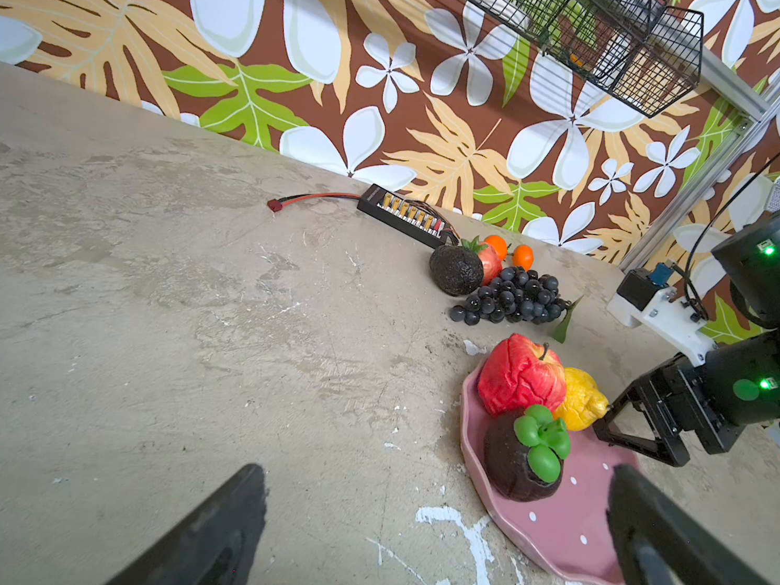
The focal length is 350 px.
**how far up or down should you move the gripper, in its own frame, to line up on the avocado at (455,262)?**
Down 7.9 cm.

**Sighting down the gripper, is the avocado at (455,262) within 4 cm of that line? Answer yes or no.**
No.

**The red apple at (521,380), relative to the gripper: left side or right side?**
Right.

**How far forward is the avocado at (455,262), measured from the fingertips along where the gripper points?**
Roughly 32.7 cm.

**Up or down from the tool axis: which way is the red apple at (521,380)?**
Down.

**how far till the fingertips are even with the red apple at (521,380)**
Roughly 16.2 cm.

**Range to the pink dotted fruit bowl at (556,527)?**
Roughly 27.2 cm.

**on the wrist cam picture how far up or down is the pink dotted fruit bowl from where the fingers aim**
Down 18.9 cm.

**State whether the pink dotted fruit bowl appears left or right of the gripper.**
Right.

